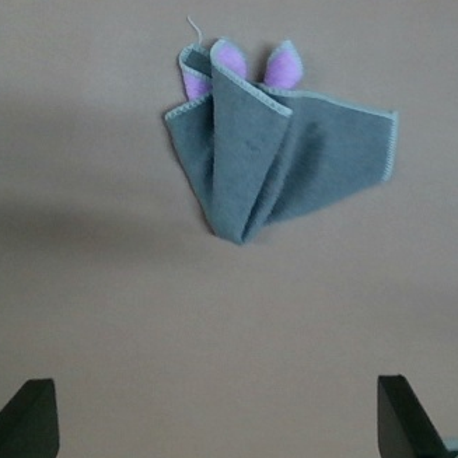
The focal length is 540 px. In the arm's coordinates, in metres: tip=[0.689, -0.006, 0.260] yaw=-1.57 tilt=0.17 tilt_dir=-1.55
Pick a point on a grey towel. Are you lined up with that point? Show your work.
Grey towel: pixel (268, 153)
Spot straight below the gripper: (180, 225)
Gap right in the picture: about 0.062 m
Gap up in the picture: about 0.056 m
Picture right, in the arm's axes = (cos(yaw), sin(yaw)) = (cos(-1.57), sin(-1.57)) = (0.001, -1.000)
Picture up, in the arm's axes = (-sin(yaw), cos(yaw)) = (1.000, 0.001)
Move = gap right * picture right + gap up * picture up = 0.062 * (0.001, -1.000) + 0.056 * (1.000, 0.001) = (0.056, -0.062) m
New position = tip + move = (0.689, -0.006) + (0.056, -0.062) = (0.745, -0.068) m
Length of the move = sqrt(0.056^2 + (-0.062)^2) = 0.084 m
Lined up (within 0.02 m)? 0.084 >= 0.02, so no
